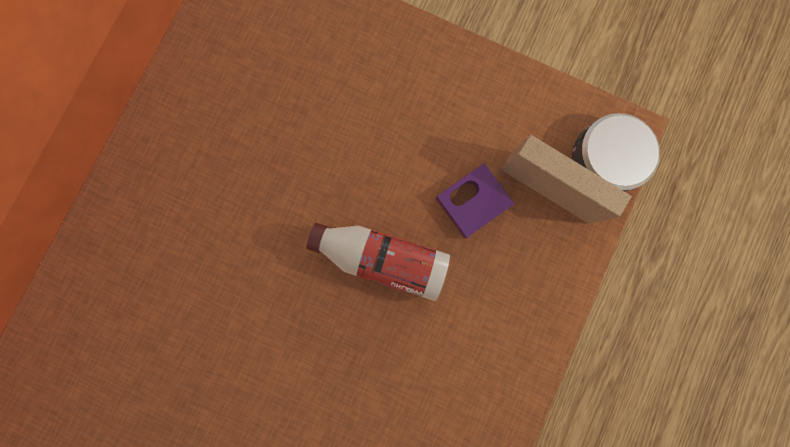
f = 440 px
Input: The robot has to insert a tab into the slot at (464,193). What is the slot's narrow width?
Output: Approximately 0.02 meters.
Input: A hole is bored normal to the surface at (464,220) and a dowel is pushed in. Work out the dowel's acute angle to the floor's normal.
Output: Approximately 0°.
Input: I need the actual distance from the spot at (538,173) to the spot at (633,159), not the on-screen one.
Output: Approximately 0.11 meters.
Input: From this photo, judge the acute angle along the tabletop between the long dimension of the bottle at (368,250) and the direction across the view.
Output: Approximately 18°.
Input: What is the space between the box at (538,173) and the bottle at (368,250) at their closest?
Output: Approximately 0.12 meters.
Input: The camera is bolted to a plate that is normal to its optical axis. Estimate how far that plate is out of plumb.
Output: Approximately 84°.
